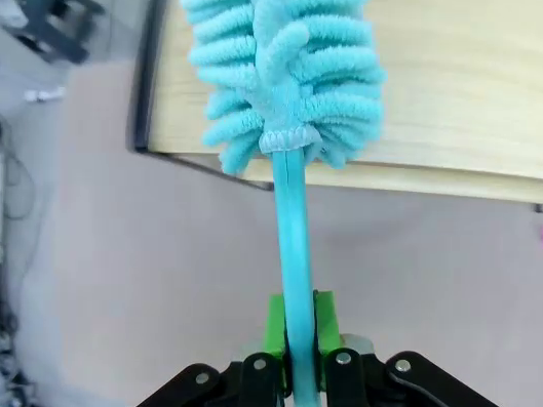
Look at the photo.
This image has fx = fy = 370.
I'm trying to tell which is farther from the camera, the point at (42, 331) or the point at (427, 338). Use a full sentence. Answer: In this photo, of the point at (42, 331) and the point at (427, 338), the more distant one is the point at (42, 331).
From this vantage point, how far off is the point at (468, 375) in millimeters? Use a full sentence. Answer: The distance from the camera to the point at (468, 375) is 466 millimeters.
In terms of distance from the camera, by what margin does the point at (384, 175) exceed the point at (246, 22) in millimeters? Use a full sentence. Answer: The front-to-back separation from the point at (246, 22) back to the point at (384, 175) is 225 millimeters.
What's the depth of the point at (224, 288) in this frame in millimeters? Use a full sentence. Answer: From the viewpoint of this photo, the point at (224, 288) is 540 millimeters away.
